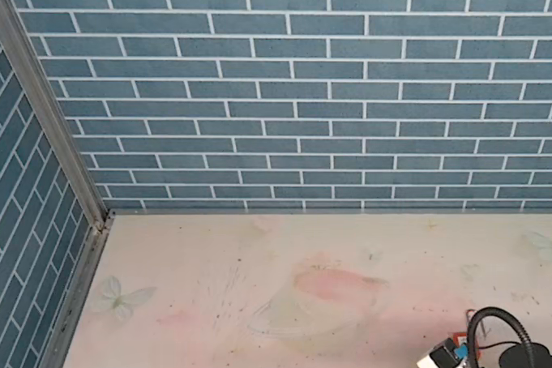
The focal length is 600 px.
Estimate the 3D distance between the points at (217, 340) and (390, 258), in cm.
36.0
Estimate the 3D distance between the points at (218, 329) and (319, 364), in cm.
19.7
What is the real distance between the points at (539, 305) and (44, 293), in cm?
89.8
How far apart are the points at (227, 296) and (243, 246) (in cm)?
12.3
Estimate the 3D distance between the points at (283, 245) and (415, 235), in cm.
26.7
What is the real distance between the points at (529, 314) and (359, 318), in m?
0.31
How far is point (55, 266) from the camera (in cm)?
111.6
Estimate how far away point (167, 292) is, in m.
1.10
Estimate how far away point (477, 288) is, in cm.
112.1
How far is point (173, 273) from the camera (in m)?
1.14
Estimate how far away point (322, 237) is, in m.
1.19
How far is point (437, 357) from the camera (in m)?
0.71
